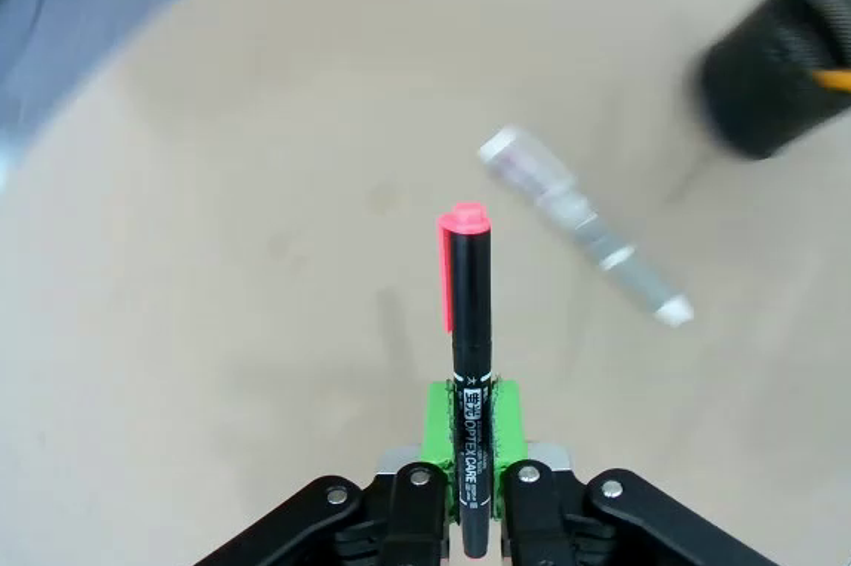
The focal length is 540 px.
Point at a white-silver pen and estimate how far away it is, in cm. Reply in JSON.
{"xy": [513, 154], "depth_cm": 27.2}
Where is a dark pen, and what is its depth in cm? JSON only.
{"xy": [472, 494], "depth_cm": 13.5}
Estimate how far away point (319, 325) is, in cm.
26.0
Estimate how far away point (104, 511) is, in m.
0.24
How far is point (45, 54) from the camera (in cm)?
105.3
